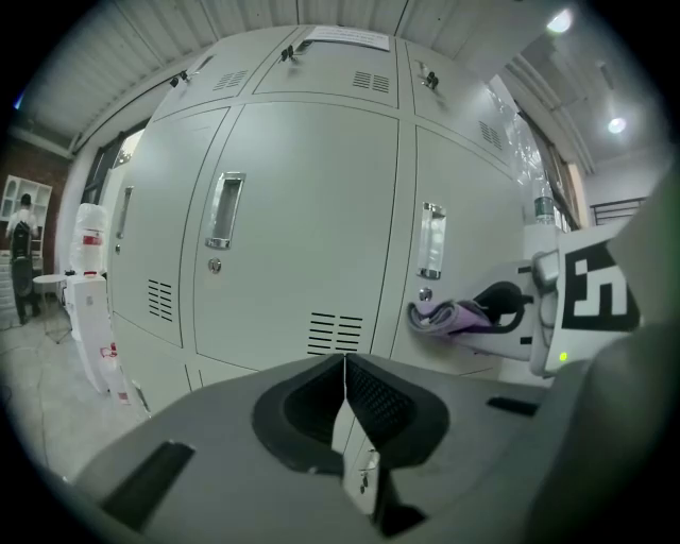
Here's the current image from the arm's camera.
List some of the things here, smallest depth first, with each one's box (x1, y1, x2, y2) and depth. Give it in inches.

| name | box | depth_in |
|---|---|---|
| gray metal locker | [194, 103, 397, 370] | 7.5 |
| gray metal locker | [392, 128, 523, 374] | 8.4 |

